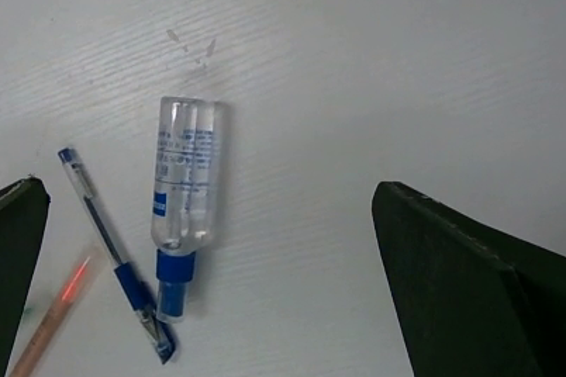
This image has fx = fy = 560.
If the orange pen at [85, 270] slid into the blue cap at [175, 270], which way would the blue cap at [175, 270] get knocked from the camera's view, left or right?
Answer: Right
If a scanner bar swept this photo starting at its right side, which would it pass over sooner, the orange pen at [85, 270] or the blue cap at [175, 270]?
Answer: The blue cap
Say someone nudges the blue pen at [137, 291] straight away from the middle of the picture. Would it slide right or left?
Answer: Left
